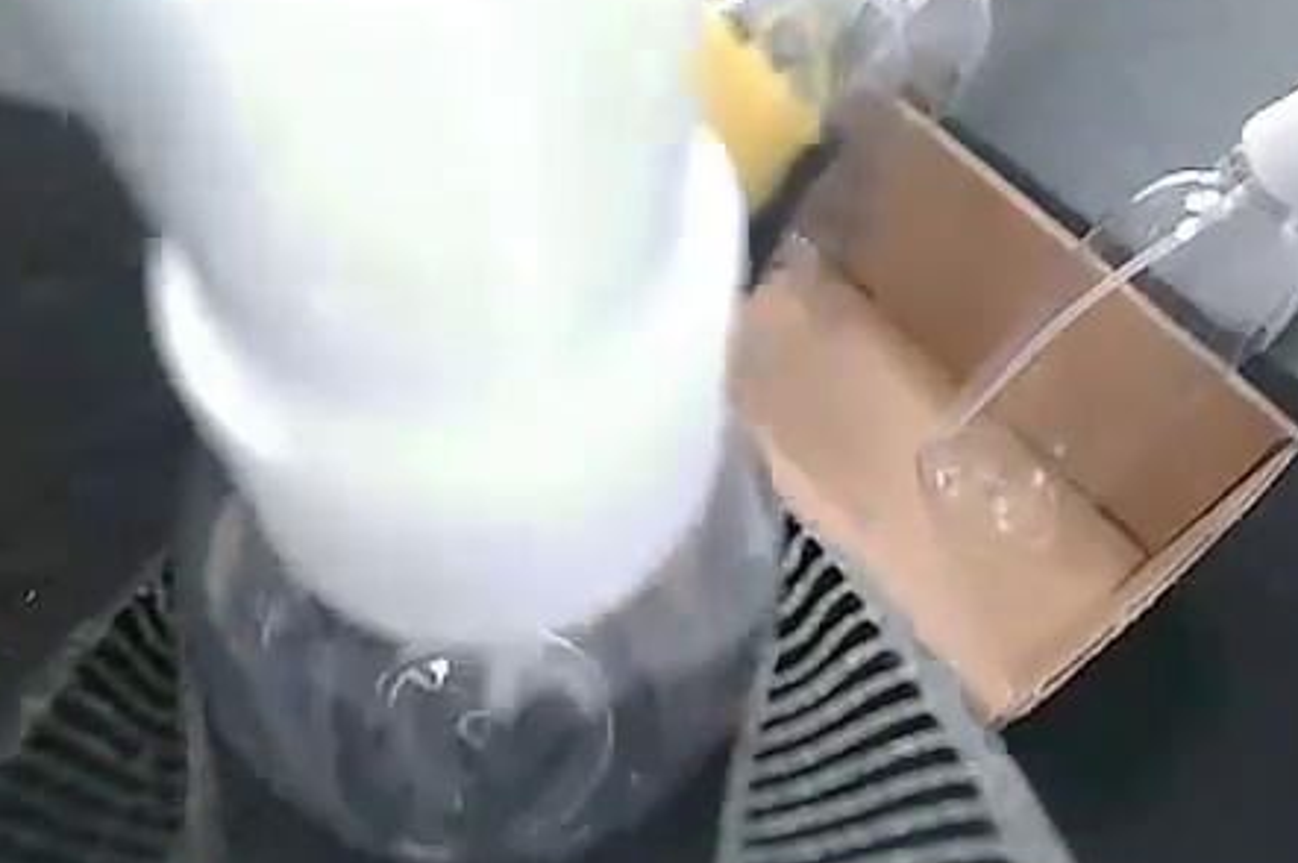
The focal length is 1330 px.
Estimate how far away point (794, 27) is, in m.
0.264
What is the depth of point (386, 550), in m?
0.081
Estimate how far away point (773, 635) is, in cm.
10.6
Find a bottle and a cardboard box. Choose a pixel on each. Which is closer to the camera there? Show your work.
Bottle: at (1205, 242), depth ≈ 26.5 cm
Cardboard box: at (847, 374), depth ≈ 33.4 cm
Compare the depths: 26.5 < 33.4
Closer: bottle
